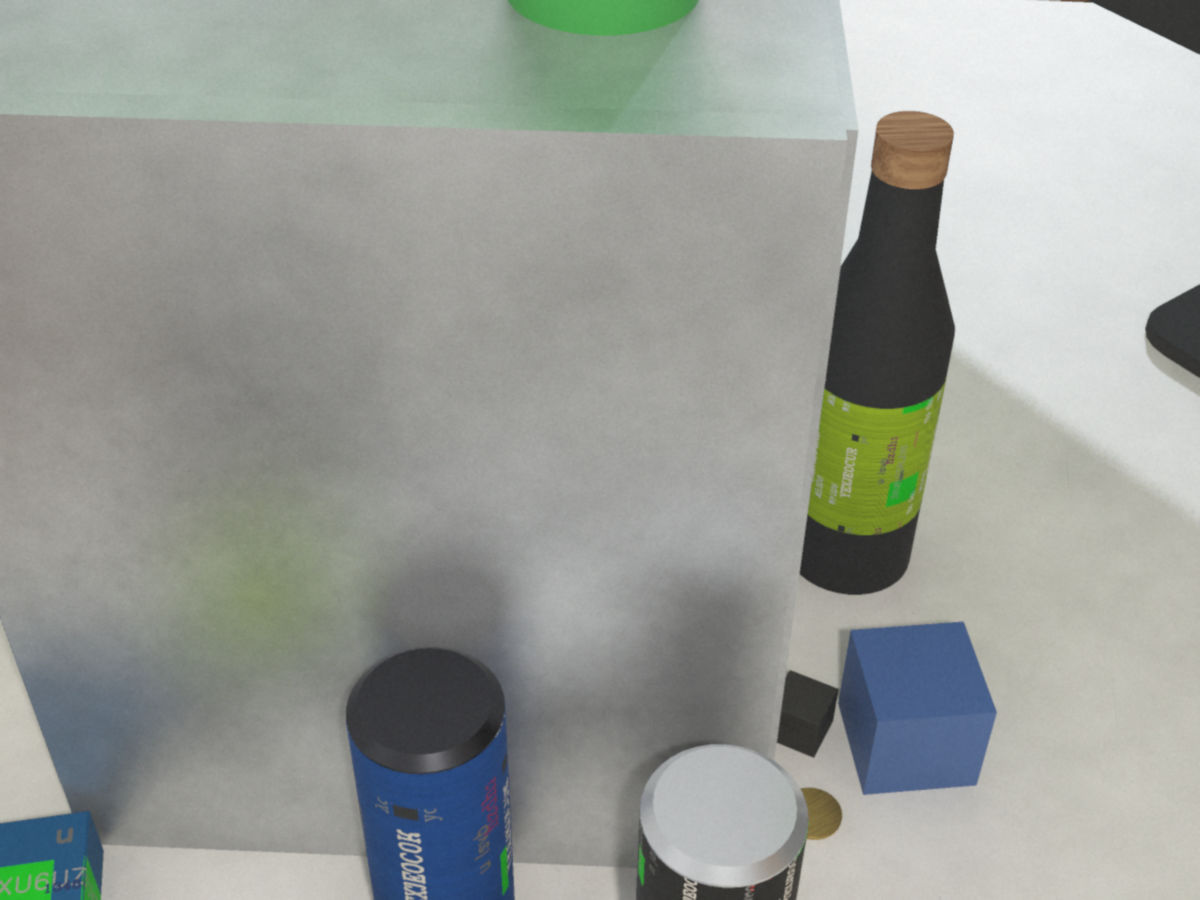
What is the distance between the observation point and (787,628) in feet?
1.790

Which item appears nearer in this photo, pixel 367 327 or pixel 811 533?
pixel 367 327

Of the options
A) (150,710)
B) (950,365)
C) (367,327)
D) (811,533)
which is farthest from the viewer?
(950,365)

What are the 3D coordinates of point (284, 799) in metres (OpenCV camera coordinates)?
(-0.122, 0.135, 0.615)

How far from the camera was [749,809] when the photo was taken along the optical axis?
497 mm

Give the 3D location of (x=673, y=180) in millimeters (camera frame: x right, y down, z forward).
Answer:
(19, -71, 421)

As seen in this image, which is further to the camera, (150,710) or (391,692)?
(150,710)

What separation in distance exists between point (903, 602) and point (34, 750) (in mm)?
392

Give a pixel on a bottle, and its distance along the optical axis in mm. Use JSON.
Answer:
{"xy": [883, 368], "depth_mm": 656}

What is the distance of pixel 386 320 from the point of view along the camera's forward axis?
17.96 inches

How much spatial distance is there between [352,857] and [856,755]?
8.37 inches

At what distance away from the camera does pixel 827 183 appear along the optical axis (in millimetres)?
419

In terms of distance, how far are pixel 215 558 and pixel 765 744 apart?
20.7cm

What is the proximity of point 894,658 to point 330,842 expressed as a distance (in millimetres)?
240

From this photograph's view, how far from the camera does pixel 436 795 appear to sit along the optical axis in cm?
52.0

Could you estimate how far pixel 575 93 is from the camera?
1.403 ft

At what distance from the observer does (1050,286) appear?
0.930 meters

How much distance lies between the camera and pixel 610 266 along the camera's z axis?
440 millimetres
